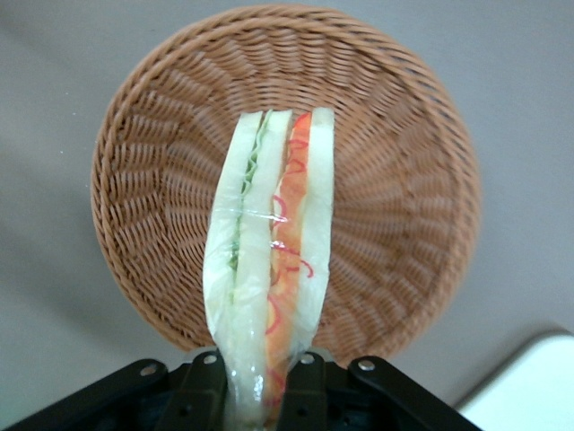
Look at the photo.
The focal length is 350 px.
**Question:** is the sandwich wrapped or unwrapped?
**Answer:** wrapped in clear plastic

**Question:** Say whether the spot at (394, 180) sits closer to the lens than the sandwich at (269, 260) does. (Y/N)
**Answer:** N

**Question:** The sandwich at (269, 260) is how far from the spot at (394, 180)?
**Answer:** 19.2 centimetres

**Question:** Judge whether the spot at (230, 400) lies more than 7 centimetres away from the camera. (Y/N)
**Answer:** Y

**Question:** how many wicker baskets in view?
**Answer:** one

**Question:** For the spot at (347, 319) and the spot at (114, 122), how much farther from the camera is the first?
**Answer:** 6.4 centimetres

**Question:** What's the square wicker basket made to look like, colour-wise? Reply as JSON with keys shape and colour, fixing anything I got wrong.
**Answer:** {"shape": "round, not square", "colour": "brown"}

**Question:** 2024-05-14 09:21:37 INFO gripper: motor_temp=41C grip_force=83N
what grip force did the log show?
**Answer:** 83 N

